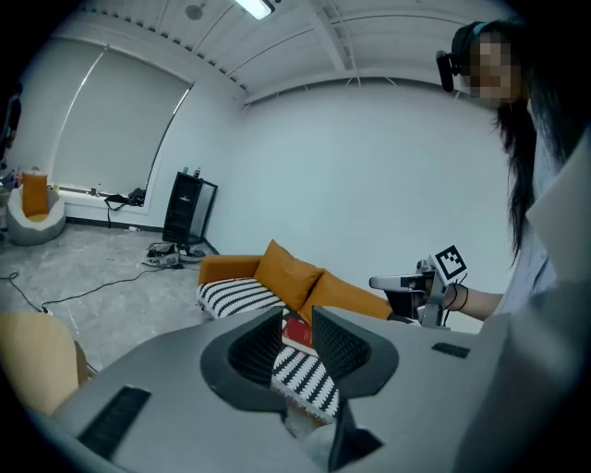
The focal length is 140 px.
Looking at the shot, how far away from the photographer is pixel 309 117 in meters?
1.266

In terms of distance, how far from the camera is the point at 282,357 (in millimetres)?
527

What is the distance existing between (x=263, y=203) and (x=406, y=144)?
1446mm

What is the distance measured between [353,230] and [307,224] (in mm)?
386

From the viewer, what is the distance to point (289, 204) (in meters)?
1.317

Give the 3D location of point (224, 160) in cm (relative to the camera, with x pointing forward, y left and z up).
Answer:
(209.1, 121.7, 136.7)

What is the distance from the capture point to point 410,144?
0.770 meters

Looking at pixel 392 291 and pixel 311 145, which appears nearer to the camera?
pixel 392 291

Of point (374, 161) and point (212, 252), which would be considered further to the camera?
point (212, 252)

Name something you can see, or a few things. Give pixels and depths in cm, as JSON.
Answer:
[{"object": "book", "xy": [296, 333], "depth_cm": 65.0}, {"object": "sofa", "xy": [342, 295], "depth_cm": 81.5}, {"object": "black cabinet", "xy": [186, 209], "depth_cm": 178.2}]

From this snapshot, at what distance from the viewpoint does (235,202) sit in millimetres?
1776

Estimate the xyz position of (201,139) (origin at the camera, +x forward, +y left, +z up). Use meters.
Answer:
(1.718, 1.497, 1.592)

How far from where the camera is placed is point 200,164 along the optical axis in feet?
6.107

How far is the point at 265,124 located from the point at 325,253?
1954mm

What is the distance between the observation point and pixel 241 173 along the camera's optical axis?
70.03 inches

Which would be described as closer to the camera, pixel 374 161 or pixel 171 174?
pixel 374 161

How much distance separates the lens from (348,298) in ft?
2.609

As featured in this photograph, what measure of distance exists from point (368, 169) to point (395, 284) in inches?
40.82
